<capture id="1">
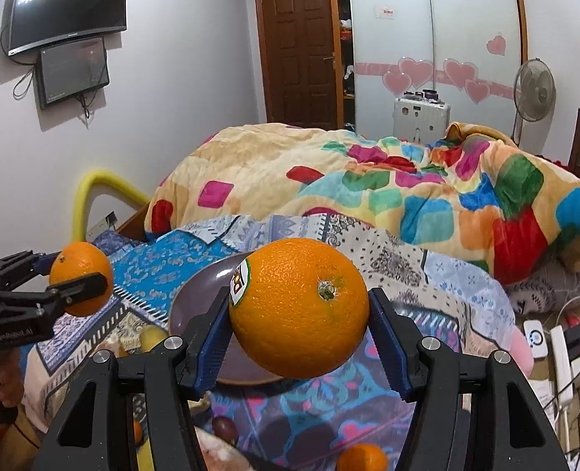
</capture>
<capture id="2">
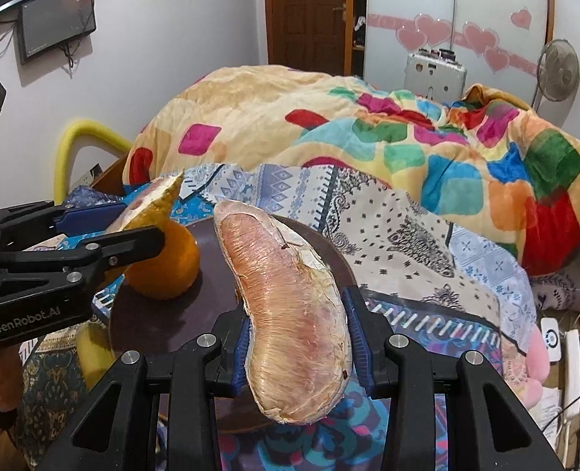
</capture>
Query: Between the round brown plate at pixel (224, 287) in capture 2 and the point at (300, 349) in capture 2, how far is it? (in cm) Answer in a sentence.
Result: In the real scene, the point at (300, 349) in capture 2 and the round brown plate at pixel (224, 287) in capture 2 are separated by 13.0 centimetres, point to point.
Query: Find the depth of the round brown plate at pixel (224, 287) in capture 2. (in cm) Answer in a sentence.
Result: From the lens, the round brown plate at pixel (224, 287) in capture 2 is about 20.2 centimetres away.
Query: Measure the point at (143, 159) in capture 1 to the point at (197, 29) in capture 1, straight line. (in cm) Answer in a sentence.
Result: Measured point to point, the point at (143, 159) in capture 1 and the point at (197, 29) in capture 1 are 115.6 centimetres apart.
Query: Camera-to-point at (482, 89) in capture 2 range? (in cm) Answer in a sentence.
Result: The camera is separated from the point at (482, 89) in capture 2 by 59.0 centimetres.
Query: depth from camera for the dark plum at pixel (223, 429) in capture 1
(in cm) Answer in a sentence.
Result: The distance from the camera to the dark plum at pixel (223, 429) in capture 1 is 15.9 centimetres.
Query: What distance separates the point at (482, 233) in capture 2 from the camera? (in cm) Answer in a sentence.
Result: In camera coordinates, the point at (482, 233) in capture 2 has a depth of 31.8 centimetres.
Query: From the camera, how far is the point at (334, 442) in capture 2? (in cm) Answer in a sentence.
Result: The camera is separated from the point at (334, 442) in capture 2 by 11.9 centimetres.
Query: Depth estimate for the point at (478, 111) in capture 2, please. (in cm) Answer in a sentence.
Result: The point at (478, 111) in capture 2 lies at roughly 61.8 centimetres from the camera.
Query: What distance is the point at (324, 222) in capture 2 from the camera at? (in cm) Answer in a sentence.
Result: In camera coordinates, the point at (324, 222) in capture 2 has a depth of 31.0 centimetres.
